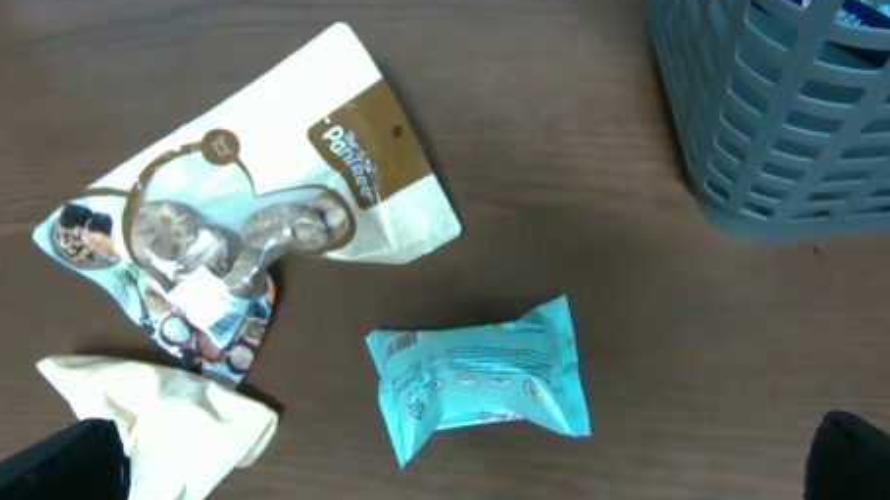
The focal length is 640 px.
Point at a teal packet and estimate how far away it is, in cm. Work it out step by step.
Pixel: (493, 371)
Edges: (381, 401), (576, 366)
Span in pixels = sqrt((576 - 381)^2 + (401 - 366)^2) = 198 px
Real span: about 11.0 cm
Depth = focal length * real span / span in pixels = 640 * 11.0 / 198 = 35.6 cm
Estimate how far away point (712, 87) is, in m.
0.318
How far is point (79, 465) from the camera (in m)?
0.082
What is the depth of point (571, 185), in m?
0.441
